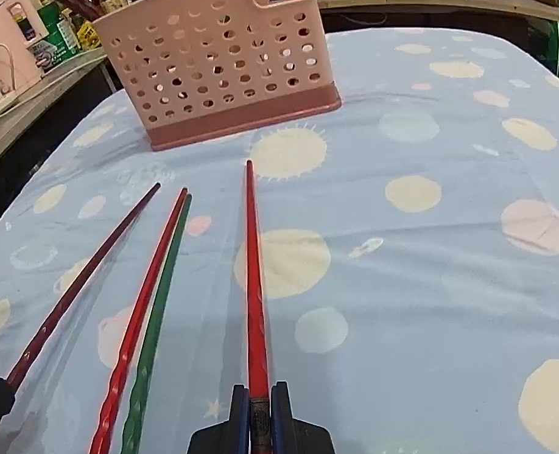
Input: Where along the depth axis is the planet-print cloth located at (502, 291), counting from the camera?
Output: 6.3 in or so.
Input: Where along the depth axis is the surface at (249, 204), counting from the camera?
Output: 9.6 in or so.
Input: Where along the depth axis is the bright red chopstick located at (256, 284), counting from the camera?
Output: 6.7 in or so.
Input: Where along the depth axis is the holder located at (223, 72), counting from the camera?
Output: 11.9 in or so.
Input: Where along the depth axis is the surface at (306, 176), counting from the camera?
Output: 10.2 in or so.
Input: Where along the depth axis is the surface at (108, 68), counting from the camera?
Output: 30.4 in or so.
